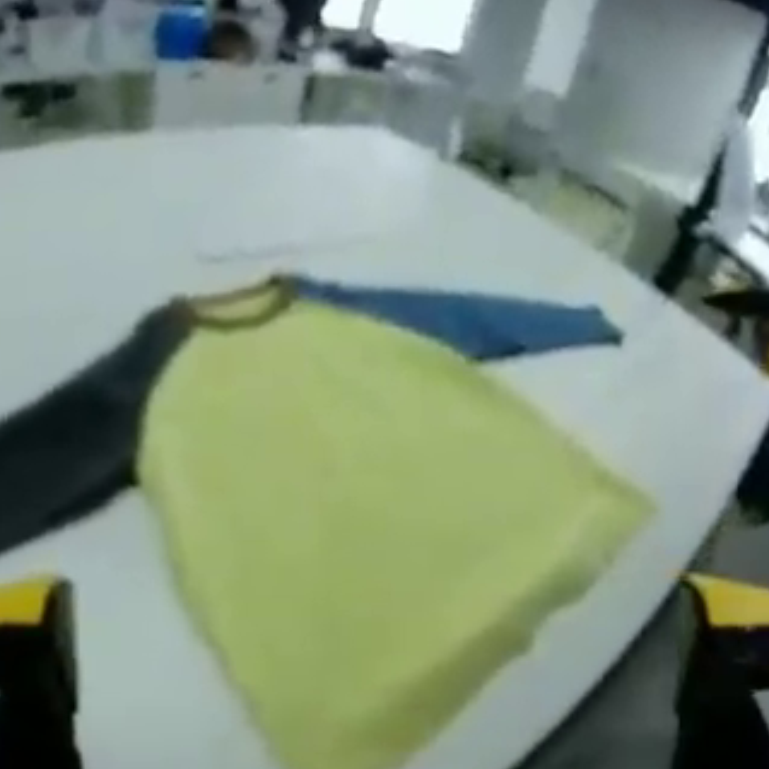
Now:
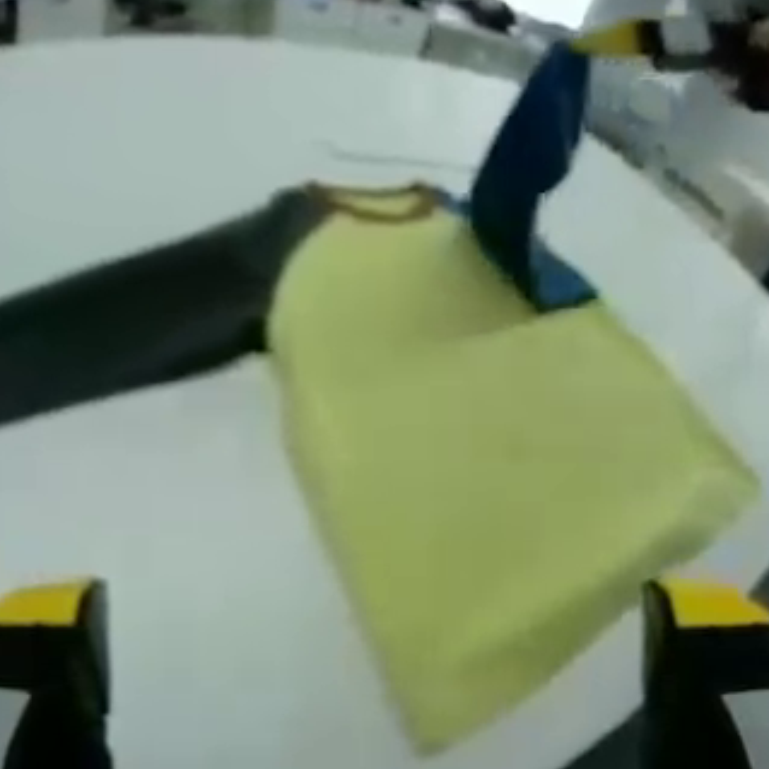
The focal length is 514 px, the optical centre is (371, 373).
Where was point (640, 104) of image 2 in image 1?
[526, 115]
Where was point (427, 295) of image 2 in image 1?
[288, 393]
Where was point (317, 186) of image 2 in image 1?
[180, 301]
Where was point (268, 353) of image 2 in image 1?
[140, 484]
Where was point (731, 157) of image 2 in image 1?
[621, 152]
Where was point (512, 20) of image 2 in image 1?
[388, 55]
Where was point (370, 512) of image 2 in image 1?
[246, 613]
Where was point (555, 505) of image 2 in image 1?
[423, 575]
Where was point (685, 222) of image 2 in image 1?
[567, 241]
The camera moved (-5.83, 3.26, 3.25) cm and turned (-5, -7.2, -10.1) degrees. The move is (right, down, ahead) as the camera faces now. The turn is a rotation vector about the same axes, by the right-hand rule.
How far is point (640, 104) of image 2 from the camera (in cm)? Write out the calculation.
Same point in image 1: (526, 115)
Lens distortion: too large to triangulate
Depth by eye ≈ 316.3 cm
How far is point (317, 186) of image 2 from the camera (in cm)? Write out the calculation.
Same point in image 1: (180, 301)
Lens distortion: too large to triangulate
Depth by eye ≈ 46.6 cm
